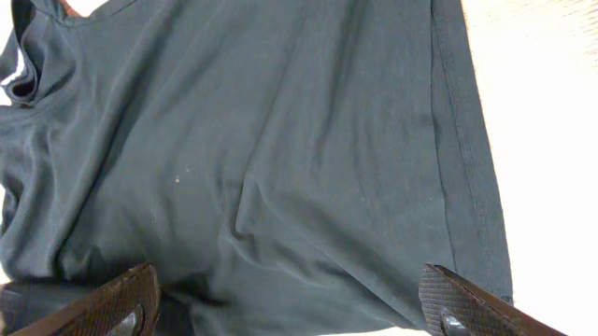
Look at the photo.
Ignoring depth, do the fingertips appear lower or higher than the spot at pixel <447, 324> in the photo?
Higher
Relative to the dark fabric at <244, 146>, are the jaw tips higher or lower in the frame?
Lower
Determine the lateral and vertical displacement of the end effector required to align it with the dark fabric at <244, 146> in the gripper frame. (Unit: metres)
Left: 0.053 metres and down: 0.035 metres
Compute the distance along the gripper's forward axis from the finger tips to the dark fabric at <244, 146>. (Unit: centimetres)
21.1 centimetres
